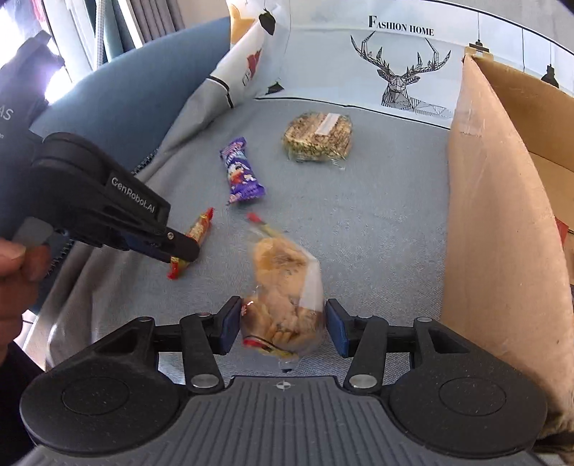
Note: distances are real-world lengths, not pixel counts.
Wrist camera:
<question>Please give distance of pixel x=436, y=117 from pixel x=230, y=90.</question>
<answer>Roughly 31.3 cm</answer>
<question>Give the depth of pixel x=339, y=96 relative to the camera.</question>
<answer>Roughly 39.1 cm</answer>
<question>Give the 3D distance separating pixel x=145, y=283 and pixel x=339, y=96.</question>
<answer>Roughly 39.1 cm</answer>
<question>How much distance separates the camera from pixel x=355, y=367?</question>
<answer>Roughly 6.3 cm</answer>
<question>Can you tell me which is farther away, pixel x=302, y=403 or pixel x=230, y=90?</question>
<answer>Pixel x=230, y=90</answer>
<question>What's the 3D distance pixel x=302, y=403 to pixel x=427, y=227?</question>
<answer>Roughly 21.5 cm</answer>
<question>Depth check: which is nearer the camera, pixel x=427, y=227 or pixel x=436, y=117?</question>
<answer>Pixel x=427, y=227</answer>
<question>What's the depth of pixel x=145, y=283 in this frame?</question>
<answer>Roughly 21.4 cm</answer>
